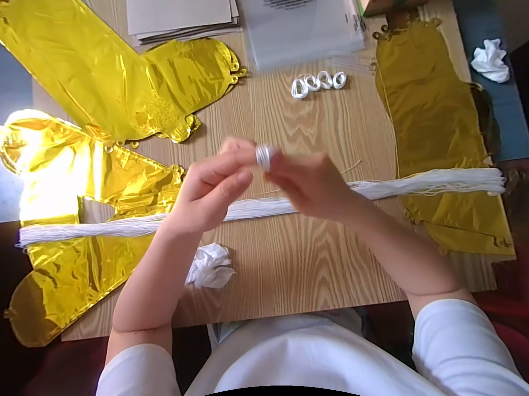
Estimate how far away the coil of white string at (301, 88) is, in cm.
40.4
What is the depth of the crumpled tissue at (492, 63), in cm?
40.7
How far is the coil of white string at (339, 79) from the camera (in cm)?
40.3
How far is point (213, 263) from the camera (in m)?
0.359
